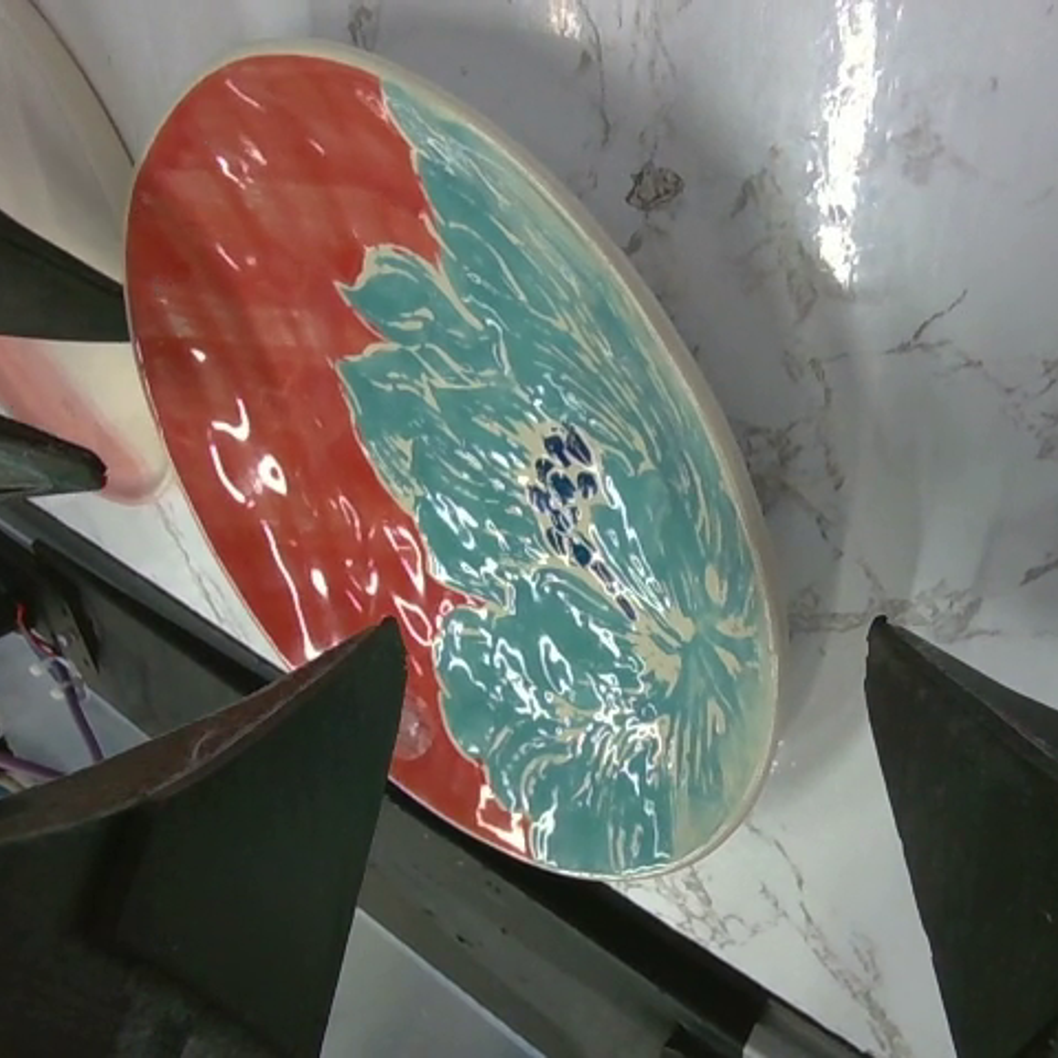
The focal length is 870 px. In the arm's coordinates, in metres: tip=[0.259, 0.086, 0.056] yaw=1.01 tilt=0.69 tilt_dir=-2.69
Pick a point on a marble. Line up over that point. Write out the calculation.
Marble: pixel (997, 270)
Spot straight below the gripper: (710, 581)
Error right in the picture: about 0.038 m
Error up in the picture: about 0.062 m
Picture right, in the arm's axes = (cos(yaw), sin(yaw)) = (cos(1.01), sin(1.01)) = (0.532, 0.847)
Picture up, in the arm's axes = (-sin(yaw), cos(yaw)) = (-0.847, 0.532)
Move = error right * picture right + error up * picture up = 0.038 * (0.532, 0.847) + 0.062 * (-0.847, 0.532) = (-0.032, 0.065) m
New position = tip + move = (0.259, 0.086) + (-0.032, 0.065) = (0.227, 0.151) m
Distance to move = sqrt((-0.032)^2 + 0.065^2) = 0.072 m
Lined up already (within 0.02 m)? 0.072 >= 0.02, so no
